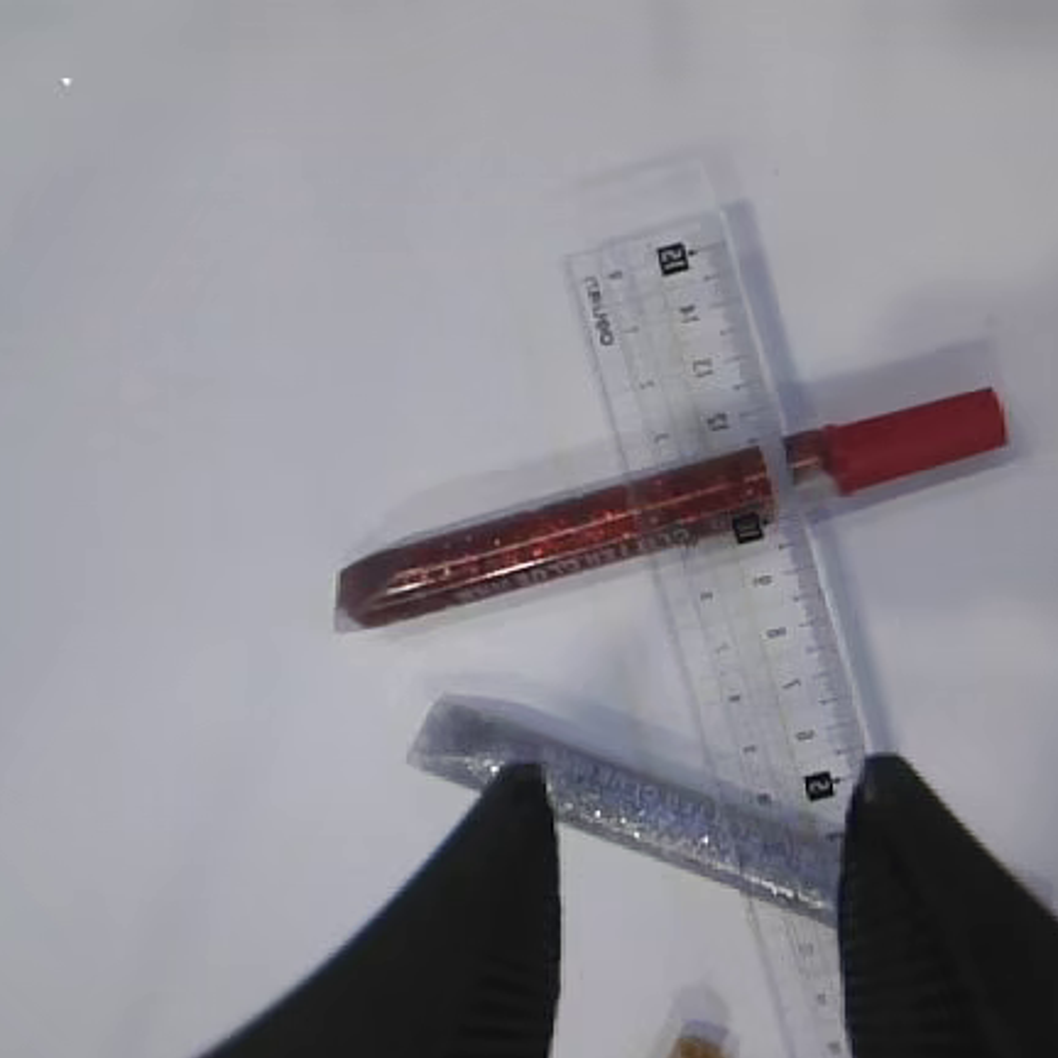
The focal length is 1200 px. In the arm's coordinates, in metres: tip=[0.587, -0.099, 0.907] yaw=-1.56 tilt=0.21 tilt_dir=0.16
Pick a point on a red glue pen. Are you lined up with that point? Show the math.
Red glue pen: pixel (664, 508)
Spot straight below the gripper: (701, 549)
Offset right in the image ≈ -0.007 m
Offset up in the image ≈ 0.008 m
Image right, in the arm's axes = (cos(yaw), sin(yaw)) = (cos(-1.56), sin(-1.56)) = (0.011, -1.000)
Image up, in the arm's axes = (-sin(yaw), cos(yaw)) = (1.000, 0.011)
Move = offset right × image right + offset up × image up = -0.007 × (0.011, -1.000) + 0.008 × (1.000, 0.011) = (0.008, 0.007) m
Target = tip + move = (0.587, -0.099) + (0.008, 0.007) = (0.595, -0.092) m
Length of the move = √(0.008² + 0.007²) = 0.011 m
Lined up (within 0.02 m)? 0.011 < 0.02, so yes
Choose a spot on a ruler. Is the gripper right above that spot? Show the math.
Ruler: pixel (660, 292)
Spot straight below the gripper: (701, 549)
Offset right in the image ≈ -0.007 m
Offset up in the image ≈ 0.048 m
Image right, in the arm's axes = (cos(yaw), sin(yaw)) = (cos(-1.56), sin(-1.56)) = (0.011, -1.000)
Image up, in the arm's axes = (-sin(yaw), cos(yaw)) = (1.000, 0.011)
Move = offset right × image right + offset up × image up = -0.007 × (0.011, -1.000) + 0.048 × (1.000, 0.011) = (0.048, 0.008) m
Target = tip + move = (0.587, -0.099) + (0.048, 0.008) = (0.635, -0.091) m
Length of the move = √(0.048² + 0.008²) = 0.049 m
Lined up (within 0.02 m)? 0.049 ≥ 0.02, so no
